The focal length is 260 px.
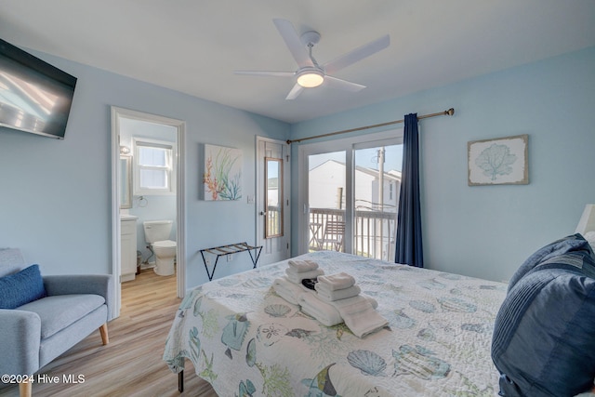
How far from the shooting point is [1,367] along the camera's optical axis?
1478 mm

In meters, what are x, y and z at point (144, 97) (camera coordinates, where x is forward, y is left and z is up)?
(2.88, 1.70, 1.13)

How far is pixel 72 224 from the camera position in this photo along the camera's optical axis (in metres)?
2.46

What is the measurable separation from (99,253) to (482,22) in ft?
12.6

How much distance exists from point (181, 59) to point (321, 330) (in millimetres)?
2513

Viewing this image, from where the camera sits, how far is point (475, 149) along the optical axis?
8.99 feet

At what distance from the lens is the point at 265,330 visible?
1.21m

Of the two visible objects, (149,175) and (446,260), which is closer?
(446,260)

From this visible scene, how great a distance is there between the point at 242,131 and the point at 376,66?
210cm

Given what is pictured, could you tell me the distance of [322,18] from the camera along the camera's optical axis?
179 cm

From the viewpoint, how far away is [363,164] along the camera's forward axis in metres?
3.77

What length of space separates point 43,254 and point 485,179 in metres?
4.28

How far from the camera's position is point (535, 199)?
2439 millimetres

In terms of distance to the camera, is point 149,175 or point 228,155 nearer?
point 228,155

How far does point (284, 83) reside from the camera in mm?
2854

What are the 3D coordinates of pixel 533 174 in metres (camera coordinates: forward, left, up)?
(2.45, -2.22, 0.23)

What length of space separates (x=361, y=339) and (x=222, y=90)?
298cm

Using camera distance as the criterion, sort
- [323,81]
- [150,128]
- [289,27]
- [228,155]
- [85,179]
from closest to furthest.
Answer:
[289,27]
[323,81]
[85,179]
[228,155]
[150,128]

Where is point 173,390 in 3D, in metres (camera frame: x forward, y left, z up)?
(1.72, 0.82, -1.28)

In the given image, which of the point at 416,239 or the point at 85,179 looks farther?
the point at 416,239

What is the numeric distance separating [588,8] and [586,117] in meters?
0.91

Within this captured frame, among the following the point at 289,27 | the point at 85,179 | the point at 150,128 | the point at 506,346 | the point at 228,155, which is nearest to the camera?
the point at 506,346

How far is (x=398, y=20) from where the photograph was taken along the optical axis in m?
1.84
